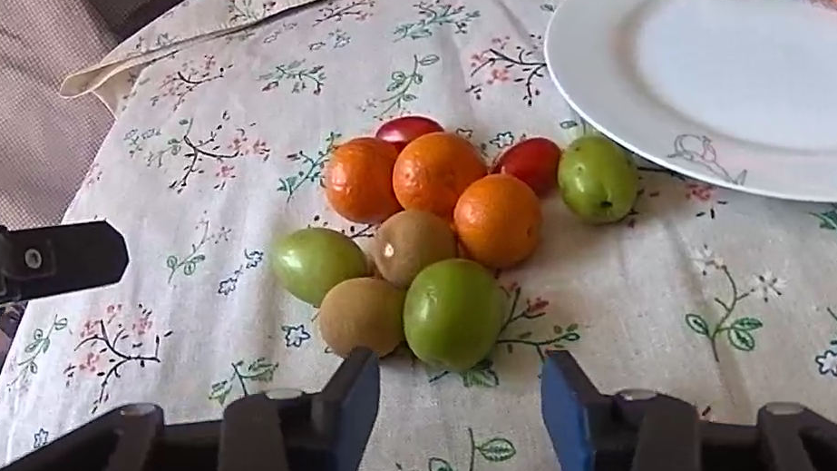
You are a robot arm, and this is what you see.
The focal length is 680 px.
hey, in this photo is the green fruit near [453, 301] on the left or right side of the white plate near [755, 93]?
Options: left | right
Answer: left
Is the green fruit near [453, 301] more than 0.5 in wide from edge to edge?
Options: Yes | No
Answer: Yes
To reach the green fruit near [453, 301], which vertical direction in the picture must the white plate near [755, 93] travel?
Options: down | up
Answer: down
